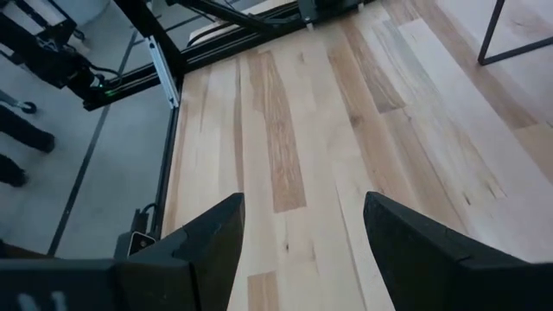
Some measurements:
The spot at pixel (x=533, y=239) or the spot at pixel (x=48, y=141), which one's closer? The spot at pixel (x=533, y=239).
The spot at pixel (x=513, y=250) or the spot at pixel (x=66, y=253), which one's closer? The spot at pixel (x=513, y=250).
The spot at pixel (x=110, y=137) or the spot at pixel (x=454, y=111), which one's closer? The spot at pixel (x=454, y=111).
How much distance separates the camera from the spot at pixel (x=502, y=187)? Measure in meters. 0.306m.
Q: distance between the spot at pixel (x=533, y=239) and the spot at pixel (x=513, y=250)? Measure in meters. 0.022m.
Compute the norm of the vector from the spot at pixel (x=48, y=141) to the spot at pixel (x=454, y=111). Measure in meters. 2.979m.
